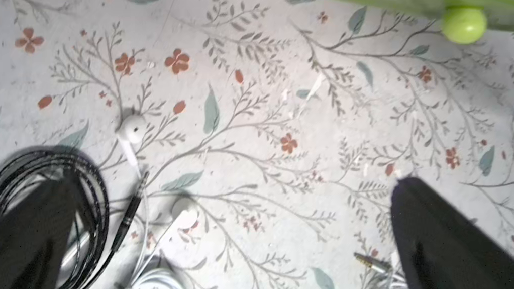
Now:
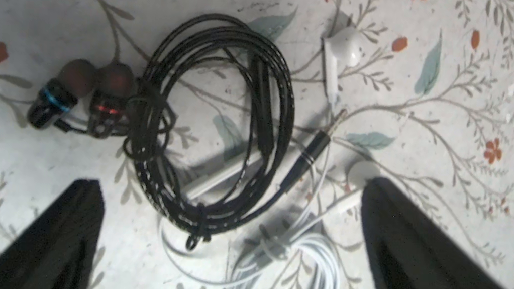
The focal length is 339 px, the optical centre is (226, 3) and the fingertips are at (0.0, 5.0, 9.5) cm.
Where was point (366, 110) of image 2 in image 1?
[170, 163]
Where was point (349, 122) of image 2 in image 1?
[160, 177]
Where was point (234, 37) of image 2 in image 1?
[44, 164]
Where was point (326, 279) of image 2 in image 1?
out of view
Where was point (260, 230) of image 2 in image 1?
[115, 287]
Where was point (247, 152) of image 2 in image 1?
[79, 236]
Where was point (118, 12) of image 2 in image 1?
out of view
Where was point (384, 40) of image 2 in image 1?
[166, 110]
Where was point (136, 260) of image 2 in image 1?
out of view
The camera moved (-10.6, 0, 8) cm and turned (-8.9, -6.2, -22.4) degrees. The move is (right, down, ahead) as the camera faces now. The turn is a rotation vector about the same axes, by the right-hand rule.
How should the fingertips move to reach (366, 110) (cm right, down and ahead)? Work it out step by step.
Match in image 1: (170, 163)
Lens distortion: small
Corrected for the turn = (170, 163) rotated by (8.9, 6.2, 22.4) degrees = (166, 78)
Shift in x = 166 - 366 = -200 px
Pixels from centre = 166 - 226 = -60 px
Depth = (focal length * move right - pixels from centre * move ahead) / shift = (339 * (-10.6) - (-60) * 8) / (-200) = (-3593.4 - (-480)) / (-200) = -3113.4 / (-200) = 15.6 cm
Right of the camera: about 6.4 cm
Down from the camera: about 4.6 cm
Offset = (right, down, depth) - fingertips = (6.4, 4.6, 15.6) - (0.0, 5.0, 9.5) = (6.4, -0.4, 6.1) cm
Is that point where the fingertips would close? no
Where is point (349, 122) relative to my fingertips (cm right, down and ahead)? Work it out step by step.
Match in image 1: (160, 177)
Lens distortion: small
Corrected for the turn = (160, 177) rotated by (8.9, 6.2, 22.4) degrees = (153, 85)
Shift in x = 153 - 349 = -196 px
Pixels from centre = 153 - 226 = -73 px
Depth = (focal length * move right - pixels from centre * move ahead) / shift = (339 * (-10.6) - (-73) * 8) / (-196) = (-3593.4 - (-584)) / (-196) = -3009.4 / (-196) = 15.4 cm
Right of the camera: about 5.6 cm
Down from the camera: about 5.1 cm
Offset = (right, down, depth) - fingertips = (5.6, 5.1, 15.4) - (0.0, 5.0, 9.5) = (5.6, 0.1, 5.9) cm
Is that point where the fingertips would close? no
